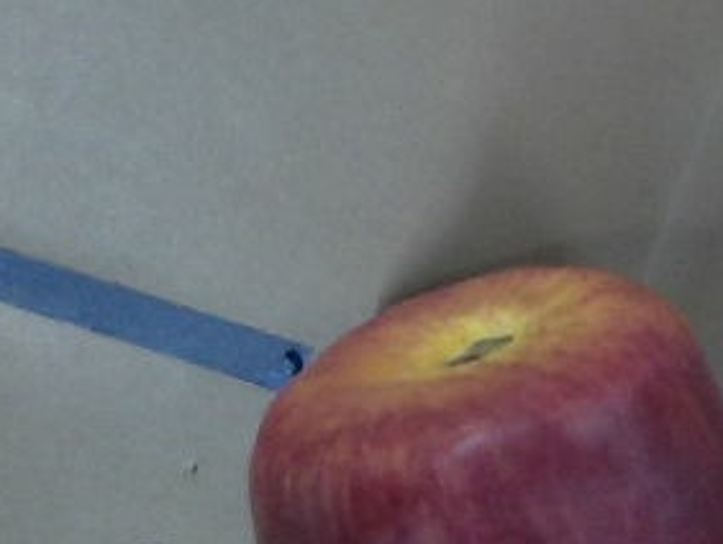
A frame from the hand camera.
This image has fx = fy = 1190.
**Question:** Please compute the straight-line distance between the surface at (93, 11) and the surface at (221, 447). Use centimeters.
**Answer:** 8.0

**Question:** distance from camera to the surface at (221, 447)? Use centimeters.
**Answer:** 21.9

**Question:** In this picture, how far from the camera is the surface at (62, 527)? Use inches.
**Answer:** 8.9

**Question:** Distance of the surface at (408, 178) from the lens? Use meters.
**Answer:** 0.202

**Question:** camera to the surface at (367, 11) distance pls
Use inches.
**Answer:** 7.7

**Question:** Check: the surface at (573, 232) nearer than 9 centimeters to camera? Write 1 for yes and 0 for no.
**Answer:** 0

